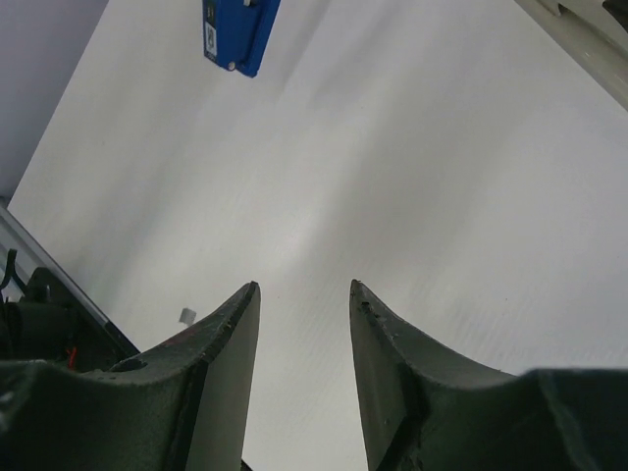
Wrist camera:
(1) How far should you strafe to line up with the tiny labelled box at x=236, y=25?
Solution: 50 millimeters left.
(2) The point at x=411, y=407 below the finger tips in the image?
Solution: Yes.
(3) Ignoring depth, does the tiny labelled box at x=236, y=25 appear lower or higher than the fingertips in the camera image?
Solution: Higher.
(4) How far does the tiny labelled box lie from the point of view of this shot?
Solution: Approx. 271 millimeters.
